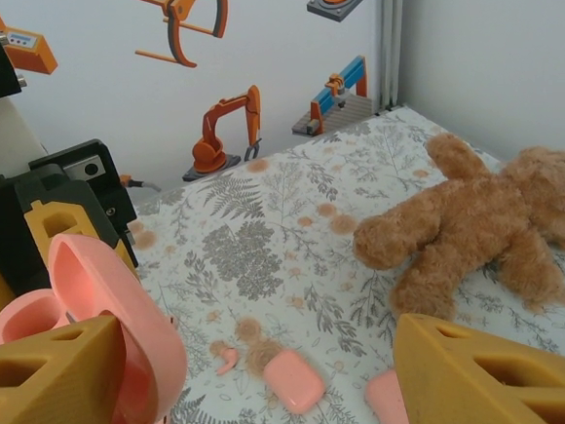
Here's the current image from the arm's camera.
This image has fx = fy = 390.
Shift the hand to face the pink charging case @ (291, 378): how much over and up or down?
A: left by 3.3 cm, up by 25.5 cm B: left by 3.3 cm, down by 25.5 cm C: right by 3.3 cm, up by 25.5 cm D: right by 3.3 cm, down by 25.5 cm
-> D
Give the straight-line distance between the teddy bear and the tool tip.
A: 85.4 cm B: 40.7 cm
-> B
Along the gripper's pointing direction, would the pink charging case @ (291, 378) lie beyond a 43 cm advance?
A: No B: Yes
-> A
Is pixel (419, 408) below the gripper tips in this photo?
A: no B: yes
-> B
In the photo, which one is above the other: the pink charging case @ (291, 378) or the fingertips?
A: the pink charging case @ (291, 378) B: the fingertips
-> B
